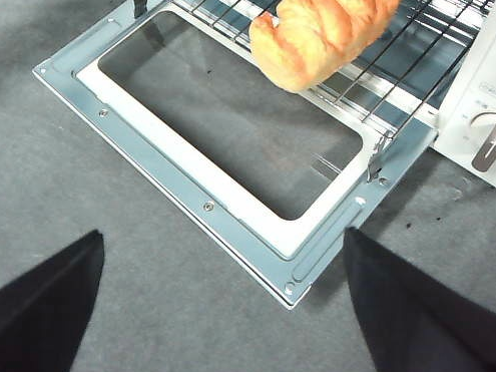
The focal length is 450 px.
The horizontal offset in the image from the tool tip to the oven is four centimetres right.
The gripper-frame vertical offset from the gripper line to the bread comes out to four centimetres up.
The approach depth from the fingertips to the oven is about twenty-three centimetres.
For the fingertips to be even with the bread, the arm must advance nineteen centimetres.
